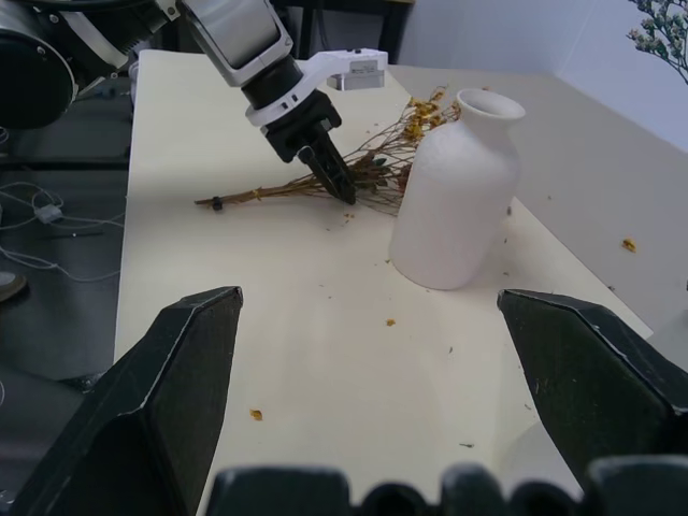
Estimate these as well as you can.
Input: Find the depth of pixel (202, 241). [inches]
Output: 13.3in
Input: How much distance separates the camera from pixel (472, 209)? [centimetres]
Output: 28.7cm
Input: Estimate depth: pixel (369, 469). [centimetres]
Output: 22.6cm
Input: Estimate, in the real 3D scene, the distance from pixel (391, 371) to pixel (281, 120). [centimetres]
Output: 20.7cm
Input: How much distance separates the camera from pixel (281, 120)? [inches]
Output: 13.1in
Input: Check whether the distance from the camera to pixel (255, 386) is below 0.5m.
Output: Yep
